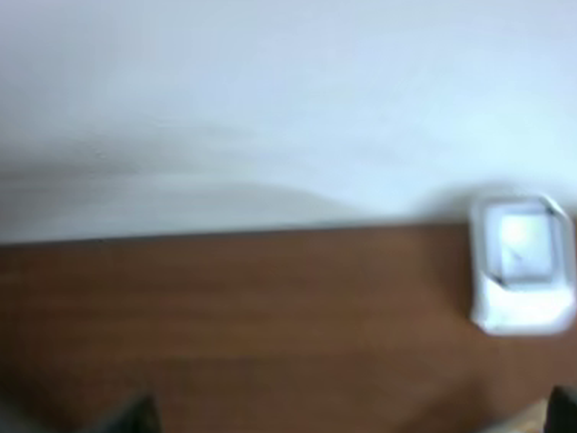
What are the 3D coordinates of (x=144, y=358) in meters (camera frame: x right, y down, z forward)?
(-0.154, 0.156, 0.559)

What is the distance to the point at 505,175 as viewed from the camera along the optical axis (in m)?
0.513

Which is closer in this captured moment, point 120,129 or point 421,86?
point 421,86

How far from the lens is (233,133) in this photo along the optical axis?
0.485m

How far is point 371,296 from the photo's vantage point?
55.4cm

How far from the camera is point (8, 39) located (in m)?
0.410

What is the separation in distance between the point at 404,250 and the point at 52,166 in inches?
15.23

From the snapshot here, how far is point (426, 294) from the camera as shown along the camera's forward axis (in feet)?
1.785

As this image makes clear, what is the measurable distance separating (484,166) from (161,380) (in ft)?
1.348

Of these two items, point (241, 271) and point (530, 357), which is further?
point (241, 271)

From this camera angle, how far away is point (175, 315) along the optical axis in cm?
58.2

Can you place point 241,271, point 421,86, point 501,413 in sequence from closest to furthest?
point 421,86 < point 501,413 < point 241,271

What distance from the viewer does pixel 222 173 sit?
0.539 meters

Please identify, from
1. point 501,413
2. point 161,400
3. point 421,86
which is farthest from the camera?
point 161,400

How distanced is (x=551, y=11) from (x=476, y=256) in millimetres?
239

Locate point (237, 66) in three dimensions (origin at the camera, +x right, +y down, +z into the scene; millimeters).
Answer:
(-39, -120, 414)

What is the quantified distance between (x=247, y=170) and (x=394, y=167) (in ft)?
0.502

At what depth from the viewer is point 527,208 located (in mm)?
479

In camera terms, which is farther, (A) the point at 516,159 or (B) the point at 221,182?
(B) the point at 221,182

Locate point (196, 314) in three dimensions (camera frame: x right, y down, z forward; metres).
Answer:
(-0.102, 0.112, 0.578)

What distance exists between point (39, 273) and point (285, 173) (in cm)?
33.6

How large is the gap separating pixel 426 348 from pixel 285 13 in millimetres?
354

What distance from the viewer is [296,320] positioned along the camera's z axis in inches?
21.80
